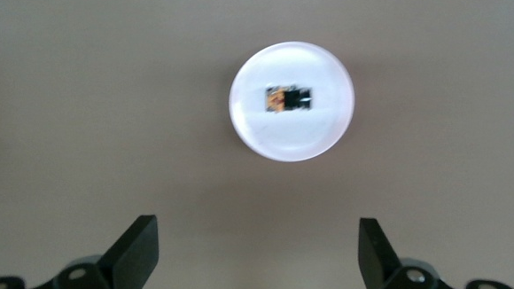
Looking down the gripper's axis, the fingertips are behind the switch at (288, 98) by 14.4 inches.
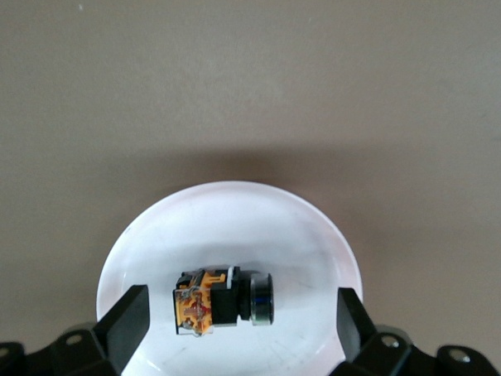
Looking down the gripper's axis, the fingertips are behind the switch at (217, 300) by 1.9 inches.
